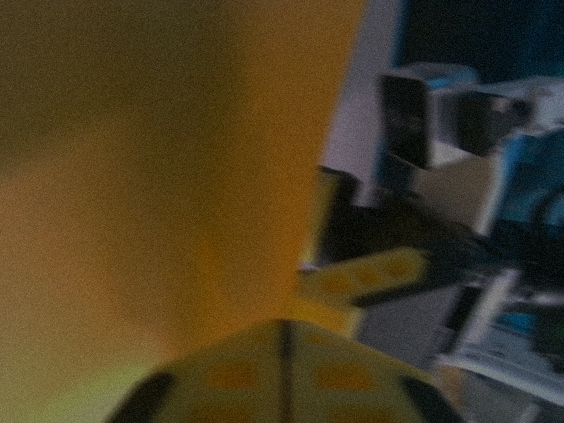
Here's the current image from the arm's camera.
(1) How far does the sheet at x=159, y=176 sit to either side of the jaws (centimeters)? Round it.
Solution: 5 cm to the left
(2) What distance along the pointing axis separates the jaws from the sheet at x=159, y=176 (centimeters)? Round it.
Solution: approximately 5 cm
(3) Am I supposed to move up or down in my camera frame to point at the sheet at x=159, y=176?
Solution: up
